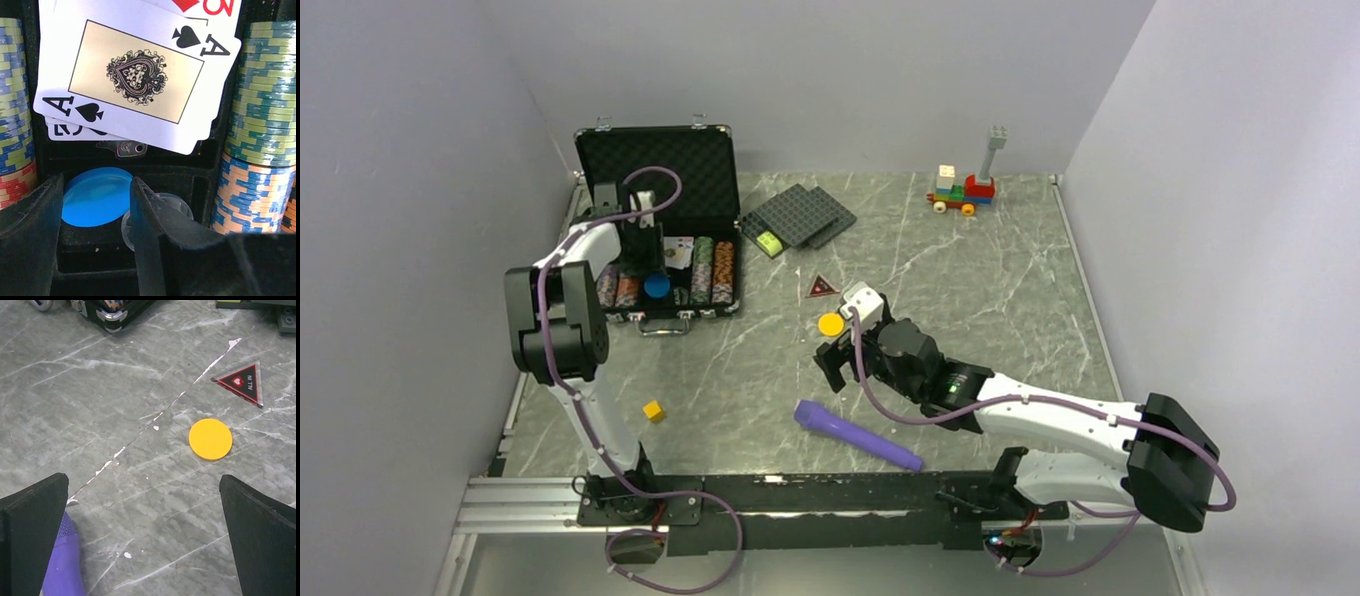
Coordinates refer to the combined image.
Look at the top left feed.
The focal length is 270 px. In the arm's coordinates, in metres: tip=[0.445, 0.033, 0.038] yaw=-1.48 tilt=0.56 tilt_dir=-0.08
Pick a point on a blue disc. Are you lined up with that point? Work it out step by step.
Blue disc: pixel (97, 198)
Spot straight below the gripper: (97, 180)
Error right in the image: about 0.001 m
Error up in the image: about -0.012 m
Image right, in the arm's axes = (cos(yaw), sin(yaw)) = (cos(-1.48), sin(-1.48)) = (0.091, -0.996)
Image up, in the arm's axes = (-sin(yaw), cos(yaw)) = (0.996, 0.091)
Move = error right * image right + error up * image up = 0.001 * (0.091, -0.996) + (-0.012) * (0.996, 0.091) = (-0.012, -0.002) m
Target = tip + move = (0.445, 0.033) + (-0.012, -0.002) = (0.433, 0.031) m
Length of the move = sqrt((-0.012)^2 + (-0.002)^2) = 0.012 m
Lined up (within 0.02 m)? 0.012 < 0.02, so yes
